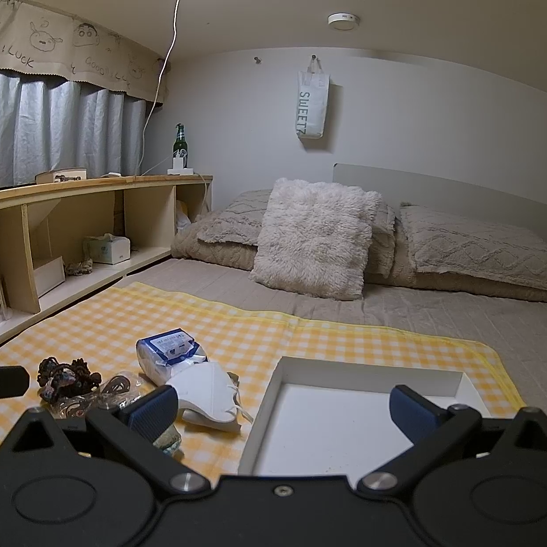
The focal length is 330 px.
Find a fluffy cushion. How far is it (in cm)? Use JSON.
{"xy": [314, 237], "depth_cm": 96.0}
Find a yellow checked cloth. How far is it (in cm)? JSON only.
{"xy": [101, 329], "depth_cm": 62.4}
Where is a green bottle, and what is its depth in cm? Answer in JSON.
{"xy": [180, 146], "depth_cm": 136.1}
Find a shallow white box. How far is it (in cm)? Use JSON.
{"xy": [50, 275], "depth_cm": 71.8}
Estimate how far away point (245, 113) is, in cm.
131.4
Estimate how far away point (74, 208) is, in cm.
91.3
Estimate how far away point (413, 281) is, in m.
1.07
